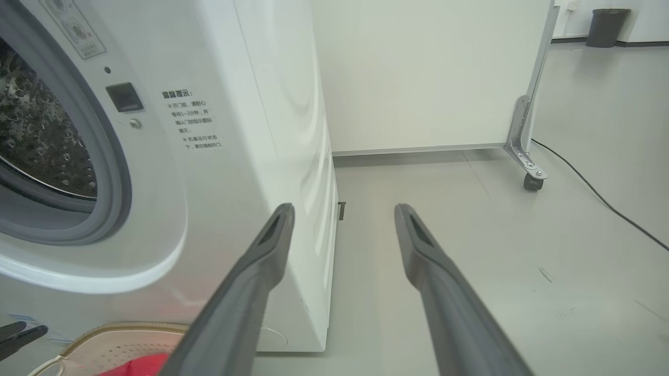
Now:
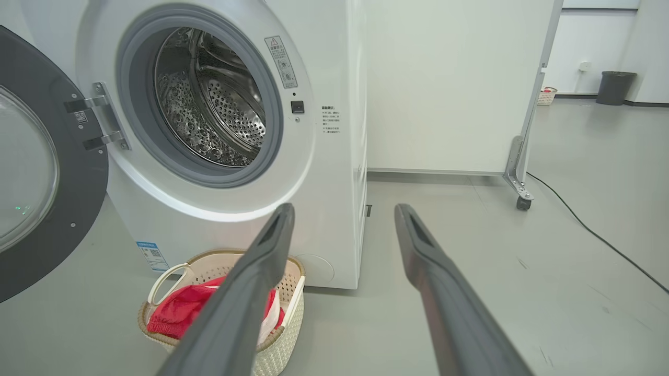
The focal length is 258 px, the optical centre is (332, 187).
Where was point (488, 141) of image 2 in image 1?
[485, 106]
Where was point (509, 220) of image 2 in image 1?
[517, 207]
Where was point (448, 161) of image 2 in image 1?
[436, 135]
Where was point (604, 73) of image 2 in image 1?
[595, 11]
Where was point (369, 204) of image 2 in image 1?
[341, 202]
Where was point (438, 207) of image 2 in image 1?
[428, 196]
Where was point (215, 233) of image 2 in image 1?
[95, 305]
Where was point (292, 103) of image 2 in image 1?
[112, 90]
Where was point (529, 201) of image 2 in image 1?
[541, 181]
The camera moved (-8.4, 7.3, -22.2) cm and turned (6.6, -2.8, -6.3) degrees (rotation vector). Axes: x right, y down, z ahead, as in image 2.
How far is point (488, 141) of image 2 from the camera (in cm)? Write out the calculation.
In image 1: (485, 106)
Lens distortion: small
With the camera's turn undone = (485, 106) rotated by (-6.6, 2.8, 6.3) degrees = (505, 153)
Disparity in x = 505 - 488 = 17 px
Pixels from centre = 505 - 332 = 173 px
Depth = (focal length · move right - pixels from centre · move ahead) / disparity = (258 · (-8.4) - 173 · (-22.2)) / 17 = (-2167.2 - (-3840.6)) / 17 = 1673.4 / 17 = 98.4 cm
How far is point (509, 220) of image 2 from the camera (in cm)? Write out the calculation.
In image 1: (517, 207)
Lens distortion: small
With the camera's turn undone = (517, 207) rotated by (-6.6, 2.8, 6.3) degrees = (536, 261)
Disparity in y = 261 - 220 = 41 px
Pixels from centre = 261 - 187 = 74 px
Depth = (focal length · move down - pixels from centre · move ahead) / disparity = (258 · 7.3 - 74 · (-22.2)) / 41 = (1883.4 - (-1642.8)) / 41 = 3526.2 / 41 = 86.0 cm
